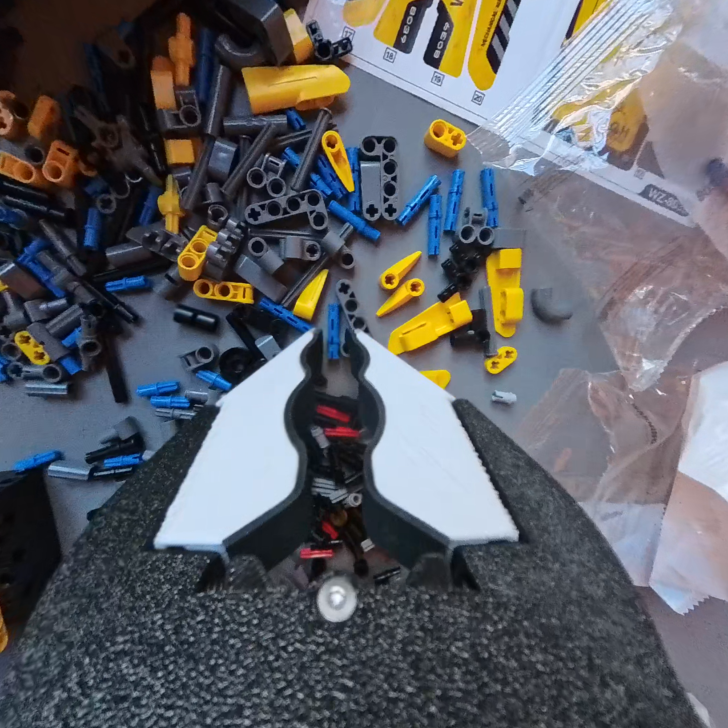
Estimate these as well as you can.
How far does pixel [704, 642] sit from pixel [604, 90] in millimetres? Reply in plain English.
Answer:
Approximately 300 mm.
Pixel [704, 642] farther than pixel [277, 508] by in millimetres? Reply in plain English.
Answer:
Estimated 157 mm.
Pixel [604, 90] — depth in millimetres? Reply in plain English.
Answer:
I'd say 130 mm.
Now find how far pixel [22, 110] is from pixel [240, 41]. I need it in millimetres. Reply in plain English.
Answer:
Roughly 83 mm in a straight line.
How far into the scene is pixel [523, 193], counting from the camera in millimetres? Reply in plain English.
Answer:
Depth: 162 mm.
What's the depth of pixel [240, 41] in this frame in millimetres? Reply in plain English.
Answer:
Around 133 mm.
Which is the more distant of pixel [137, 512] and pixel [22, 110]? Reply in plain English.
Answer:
Pixel [22, 110] is more distant.
